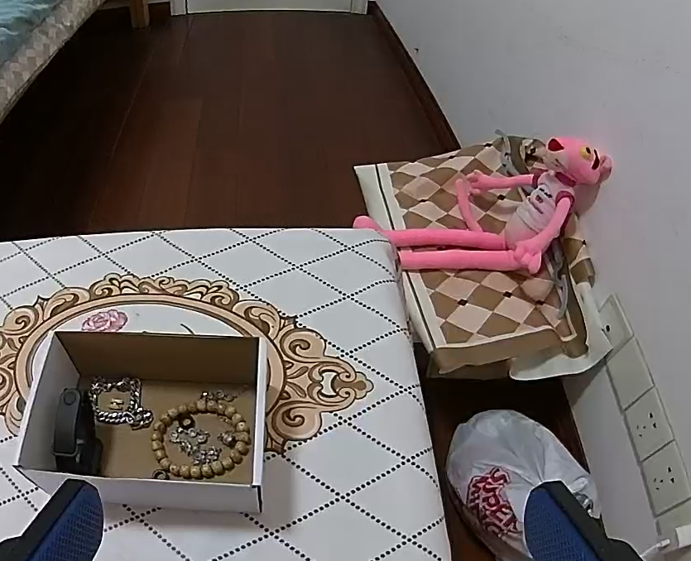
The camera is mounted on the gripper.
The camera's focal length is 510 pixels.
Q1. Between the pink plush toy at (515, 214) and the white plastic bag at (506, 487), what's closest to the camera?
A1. white plastic bag

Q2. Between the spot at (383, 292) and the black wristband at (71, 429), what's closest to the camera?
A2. black wristband at (71, 429)

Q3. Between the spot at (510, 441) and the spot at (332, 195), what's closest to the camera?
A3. spot at (510, 441)

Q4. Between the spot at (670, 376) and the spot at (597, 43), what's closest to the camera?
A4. spot at (670, 376)

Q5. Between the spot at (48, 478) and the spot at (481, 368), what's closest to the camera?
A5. spot at (48, 478)

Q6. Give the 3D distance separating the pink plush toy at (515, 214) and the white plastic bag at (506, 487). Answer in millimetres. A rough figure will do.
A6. 466

